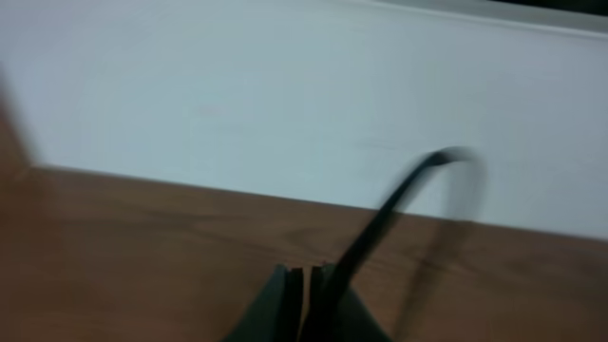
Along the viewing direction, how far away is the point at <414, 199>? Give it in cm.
61 centimetres

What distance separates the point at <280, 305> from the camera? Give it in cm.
7 centimetres

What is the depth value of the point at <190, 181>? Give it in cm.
64 centimetres

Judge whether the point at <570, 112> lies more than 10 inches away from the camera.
yes

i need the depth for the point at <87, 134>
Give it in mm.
590 millimetres

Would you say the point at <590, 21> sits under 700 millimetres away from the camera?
yes

